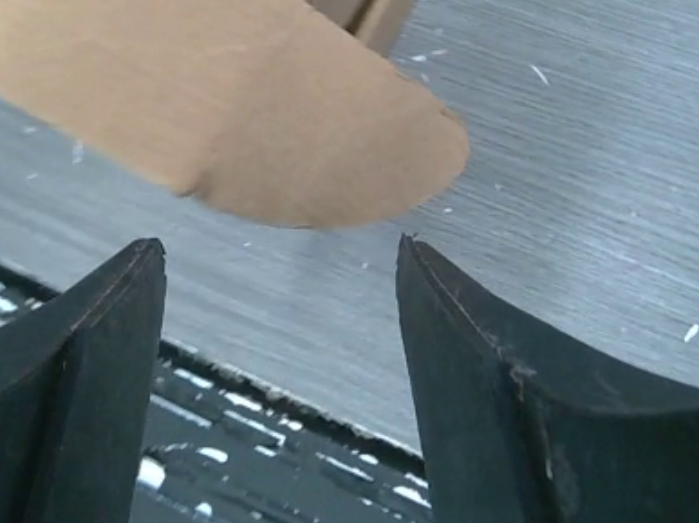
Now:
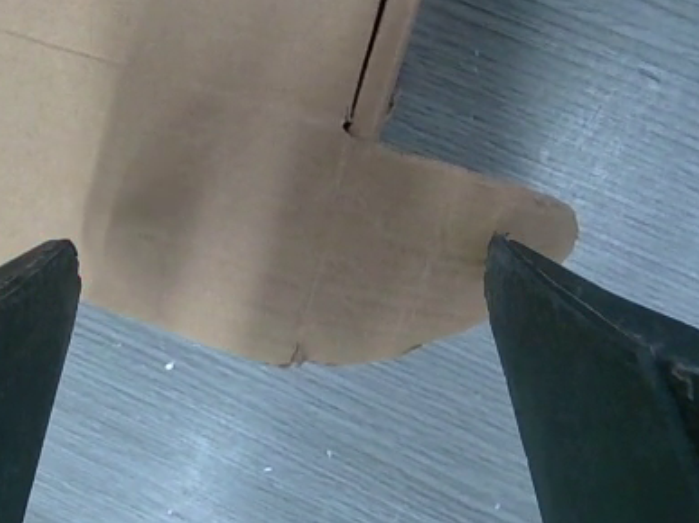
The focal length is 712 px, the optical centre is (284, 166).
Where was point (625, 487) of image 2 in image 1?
on the gripper
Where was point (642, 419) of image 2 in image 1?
on the gripper
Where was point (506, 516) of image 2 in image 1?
[640, 223]
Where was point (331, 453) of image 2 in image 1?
[498, 187]
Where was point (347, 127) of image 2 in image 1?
moved
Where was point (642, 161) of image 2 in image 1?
out of view
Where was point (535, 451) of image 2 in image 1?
on the gripper
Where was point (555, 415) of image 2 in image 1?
on the gripper
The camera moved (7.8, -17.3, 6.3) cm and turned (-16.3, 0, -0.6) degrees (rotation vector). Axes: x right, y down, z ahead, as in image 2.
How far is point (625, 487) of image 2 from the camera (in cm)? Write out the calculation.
Same point in image 1: it moves with the camera, so can't triangulate
Estimated depth ≈ 8.8 cm
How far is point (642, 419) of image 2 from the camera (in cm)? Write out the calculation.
Same point in image 1: it moves with the camera, so can't triangulate
Estimated depth ≈ 8.4 cm
